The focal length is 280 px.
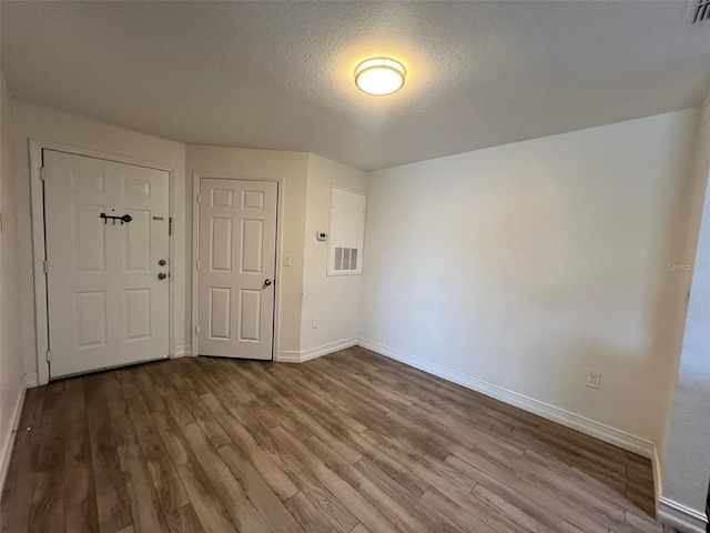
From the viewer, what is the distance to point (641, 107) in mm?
1816

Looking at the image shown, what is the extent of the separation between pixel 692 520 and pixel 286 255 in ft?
11.0

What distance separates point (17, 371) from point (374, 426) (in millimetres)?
2688

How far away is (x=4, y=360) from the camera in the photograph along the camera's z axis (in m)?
1.70

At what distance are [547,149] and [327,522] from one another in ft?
9.85

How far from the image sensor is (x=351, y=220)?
143 inches

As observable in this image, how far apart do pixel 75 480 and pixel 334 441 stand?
1.44 meters

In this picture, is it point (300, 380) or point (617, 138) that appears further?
point (300, 380)

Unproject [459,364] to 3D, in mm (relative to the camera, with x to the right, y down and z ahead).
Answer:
(1090, 1021, 2902)

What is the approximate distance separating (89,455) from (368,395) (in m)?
1.95

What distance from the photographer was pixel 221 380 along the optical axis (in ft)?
8.80

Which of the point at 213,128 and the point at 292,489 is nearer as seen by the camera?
the point at 292,489

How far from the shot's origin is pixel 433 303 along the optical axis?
3117mm

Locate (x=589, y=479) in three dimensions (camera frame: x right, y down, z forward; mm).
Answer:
(1456, 1319, 1732)

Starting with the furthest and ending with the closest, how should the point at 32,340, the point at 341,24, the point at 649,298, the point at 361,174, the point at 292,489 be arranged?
the point at 361,174 → the point at 32,340 → the point at 649,298 → the point at 292,489 → the point at 341,24

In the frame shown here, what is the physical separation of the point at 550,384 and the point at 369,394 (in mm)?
1535

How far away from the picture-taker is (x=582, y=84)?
1615mm

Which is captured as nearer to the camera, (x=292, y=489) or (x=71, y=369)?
(x=292, y=489)

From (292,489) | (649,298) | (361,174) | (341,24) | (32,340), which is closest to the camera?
(341,24)

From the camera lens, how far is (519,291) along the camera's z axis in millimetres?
2500

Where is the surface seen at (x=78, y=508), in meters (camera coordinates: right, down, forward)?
(-1.35, 1.18, 1.36)

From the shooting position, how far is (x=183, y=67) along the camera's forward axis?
5.34 ft

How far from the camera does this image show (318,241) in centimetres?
330
